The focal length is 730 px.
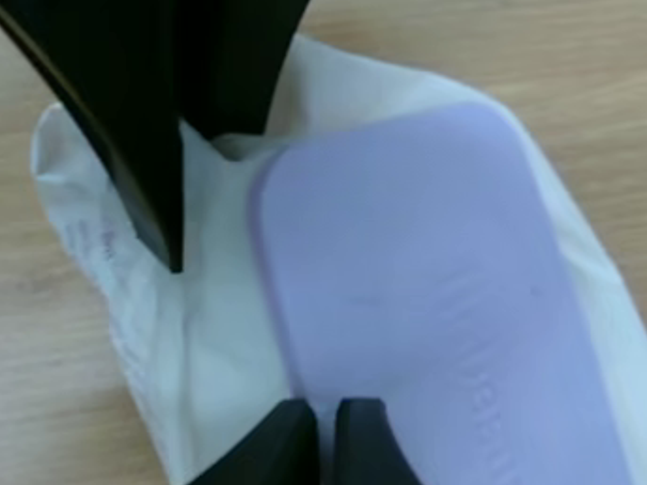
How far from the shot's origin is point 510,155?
0.489 ft

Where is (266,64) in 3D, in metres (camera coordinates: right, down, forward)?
(-0.012, -0.037, 0.153)

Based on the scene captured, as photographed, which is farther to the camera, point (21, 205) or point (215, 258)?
point (21, 205)

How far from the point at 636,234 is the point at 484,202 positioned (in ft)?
0.35

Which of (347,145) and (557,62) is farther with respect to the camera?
(557,62)

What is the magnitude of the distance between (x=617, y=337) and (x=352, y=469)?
0.09 metres

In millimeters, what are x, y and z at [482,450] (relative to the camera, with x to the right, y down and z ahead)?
(30, 39, 136)

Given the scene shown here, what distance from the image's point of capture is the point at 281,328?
0.13m

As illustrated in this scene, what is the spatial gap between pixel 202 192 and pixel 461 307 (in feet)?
0.18

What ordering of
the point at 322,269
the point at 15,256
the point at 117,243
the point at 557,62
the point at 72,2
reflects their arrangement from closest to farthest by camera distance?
the point at 72,2, the point at 322,269, the point at 117,243, the point at 15,256, the point at 557,62

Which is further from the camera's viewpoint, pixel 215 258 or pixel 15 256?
pixel 15 256

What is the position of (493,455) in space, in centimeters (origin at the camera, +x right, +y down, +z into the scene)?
(3.2, 4.1, 13.6)

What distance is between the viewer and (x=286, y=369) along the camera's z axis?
0.13 m

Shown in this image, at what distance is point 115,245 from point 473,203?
0.265ft

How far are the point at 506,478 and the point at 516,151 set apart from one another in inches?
2.59

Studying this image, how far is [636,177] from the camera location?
22.8 cm

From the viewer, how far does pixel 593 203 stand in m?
0.23

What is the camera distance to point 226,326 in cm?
14.0

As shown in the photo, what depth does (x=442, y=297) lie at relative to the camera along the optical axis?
0.14 meters

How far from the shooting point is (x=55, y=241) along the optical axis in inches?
8.22

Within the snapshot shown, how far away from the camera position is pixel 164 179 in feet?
0.48

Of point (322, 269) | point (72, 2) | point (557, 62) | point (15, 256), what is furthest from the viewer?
point (557, 62)

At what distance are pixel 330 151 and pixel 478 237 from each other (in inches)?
1.34
